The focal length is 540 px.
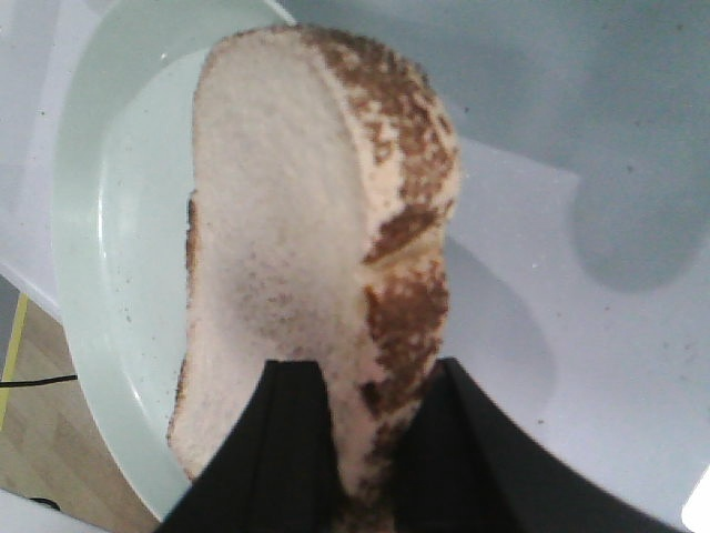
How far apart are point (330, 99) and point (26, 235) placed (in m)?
0.246

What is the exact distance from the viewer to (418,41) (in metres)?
0.162

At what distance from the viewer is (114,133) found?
225mm

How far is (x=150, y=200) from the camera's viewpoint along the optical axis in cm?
21.9

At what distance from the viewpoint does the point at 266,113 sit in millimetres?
113

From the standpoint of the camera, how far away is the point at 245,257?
137mm

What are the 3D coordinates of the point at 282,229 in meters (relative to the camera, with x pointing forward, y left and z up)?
(0.117, 0.015, 0.005)

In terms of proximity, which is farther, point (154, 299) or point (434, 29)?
point (154, 299)

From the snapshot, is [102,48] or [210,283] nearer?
[210,283]

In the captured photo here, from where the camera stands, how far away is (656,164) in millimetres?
132

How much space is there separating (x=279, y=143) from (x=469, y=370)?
87 millimetres

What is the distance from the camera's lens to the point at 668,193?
0.131 m

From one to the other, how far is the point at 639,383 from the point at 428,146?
89mm

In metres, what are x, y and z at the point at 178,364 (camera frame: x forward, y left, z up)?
(0.213, 0.067, -0.043)

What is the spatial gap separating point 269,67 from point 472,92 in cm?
6.9

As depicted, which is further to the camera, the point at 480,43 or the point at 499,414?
the point at 480,43

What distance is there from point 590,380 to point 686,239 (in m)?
0.041

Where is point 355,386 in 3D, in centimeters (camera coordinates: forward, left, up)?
(9.8, -0.1, -2.4)

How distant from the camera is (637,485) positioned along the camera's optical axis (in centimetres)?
13.6

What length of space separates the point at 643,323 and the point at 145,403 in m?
0.183

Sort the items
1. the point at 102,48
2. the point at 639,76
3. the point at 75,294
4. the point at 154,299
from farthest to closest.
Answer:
the point at 75,294
the point at 154,299
the point at 102,48
the point at 639,76

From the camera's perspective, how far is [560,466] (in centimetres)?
8.3

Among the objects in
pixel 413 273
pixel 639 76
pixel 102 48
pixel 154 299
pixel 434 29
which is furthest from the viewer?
pixel 154 299
